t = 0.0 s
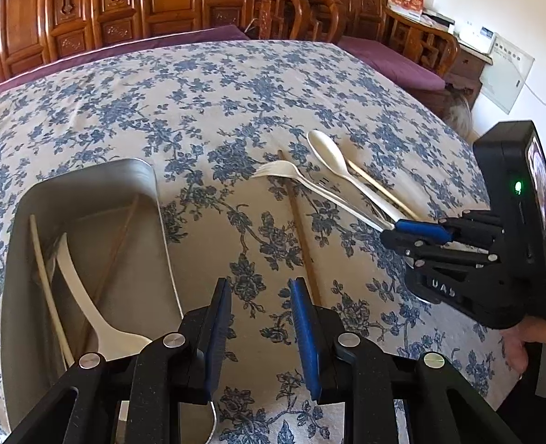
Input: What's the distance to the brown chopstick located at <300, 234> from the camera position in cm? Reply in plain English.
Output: Estimated at 24.4 cm.
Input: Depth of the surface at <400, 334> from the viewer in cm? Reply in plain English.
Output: Its depth is about 19.4 cm.
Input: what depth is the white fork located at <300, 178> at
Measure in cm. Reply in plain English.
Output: I'd say 26.4 cm.
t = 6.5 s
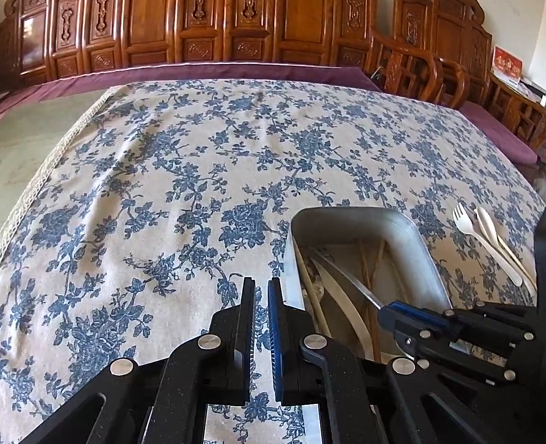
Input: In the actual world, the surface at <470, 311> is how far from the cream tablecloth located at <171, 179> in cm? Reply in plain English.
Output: Looks like 34.2 cm.
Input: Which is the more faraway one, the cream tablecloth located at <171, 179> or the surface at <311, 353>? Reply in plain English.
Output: I think the cream tablecloth located at <171, 179>.
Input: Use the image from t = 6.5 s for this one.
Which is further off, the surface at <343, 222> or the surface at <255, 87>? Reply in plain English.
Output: The surface at <255, 87> is deeper.
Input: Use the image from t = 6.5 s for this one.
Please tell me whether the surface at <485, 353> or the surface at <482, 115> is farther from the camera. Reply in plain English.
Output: The surface at <482, 115> is the farther one.
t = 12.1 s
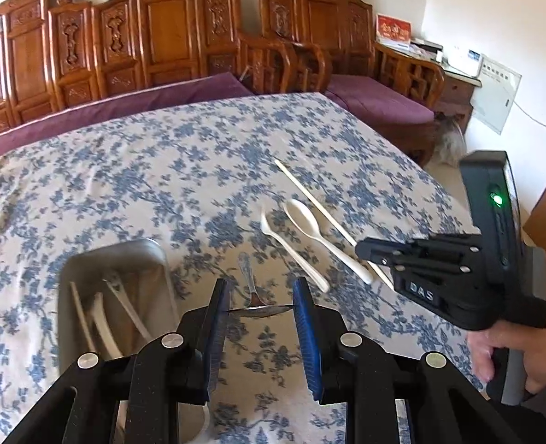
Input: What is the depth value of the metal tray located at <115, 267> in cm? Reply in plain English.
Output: It's roughly 28.6 cm from the lens.
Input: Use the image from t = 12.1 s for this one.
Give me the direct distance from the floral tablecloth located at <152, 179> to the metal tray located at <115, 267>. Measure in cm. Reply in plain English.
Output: The distance is about 19.9 cm.
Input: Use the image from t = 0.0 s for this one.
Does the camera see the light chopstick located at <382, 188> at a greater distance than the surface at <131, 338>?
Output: Yep.
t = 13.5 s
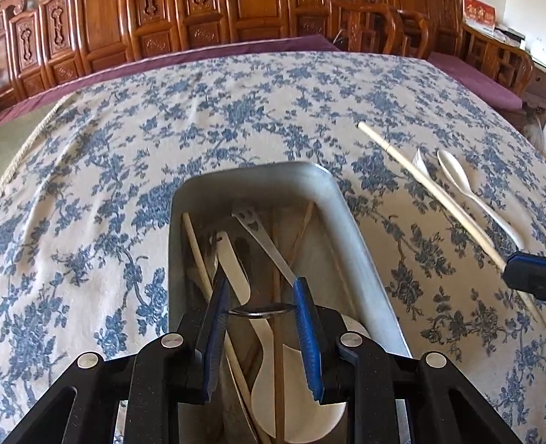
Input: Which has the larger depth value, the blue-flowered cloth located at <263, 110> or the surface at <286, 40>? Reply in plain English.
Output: The surface at <286, 40> is the farther one.
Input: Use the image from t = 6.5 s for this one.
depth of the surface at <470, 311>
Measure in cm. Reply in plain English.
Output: About 15.1 cm.
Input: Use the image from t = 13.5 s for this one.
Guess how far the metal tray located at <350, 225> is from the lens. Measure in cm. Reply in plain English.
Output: Somewhere near 18.8 cm.
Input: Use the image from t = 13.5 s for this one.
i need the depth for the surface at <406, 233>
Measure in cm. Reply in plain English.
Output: That's 24.5 cm.
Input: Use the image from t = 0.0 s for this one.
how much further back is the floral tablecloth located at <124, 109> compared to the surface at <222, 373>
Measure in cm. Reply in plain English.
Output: Approximately 17.9 cm.
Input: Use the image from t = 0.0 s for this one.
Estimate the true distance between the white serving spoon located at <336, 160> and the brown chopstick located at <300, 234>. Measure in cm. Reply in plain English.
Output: ~11.4 cm
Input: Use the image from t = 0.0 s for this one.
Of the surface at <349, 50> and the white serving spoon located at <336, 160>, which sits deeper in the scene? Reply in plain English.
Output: The surface at <349, 50> is the more distant one.
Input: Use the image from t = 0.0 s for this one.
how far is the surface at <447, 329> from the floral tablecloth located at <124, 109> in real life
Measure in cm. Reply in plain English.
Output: That's roughly 46.6 cm.
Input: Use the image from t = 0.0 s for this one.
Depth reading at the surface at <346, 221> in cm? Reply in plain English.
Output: It's roughly 26.1 cm from the lens.
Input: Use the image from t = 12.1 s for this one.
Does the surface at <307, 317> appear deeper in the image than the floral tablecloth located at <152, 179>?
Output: Nope.
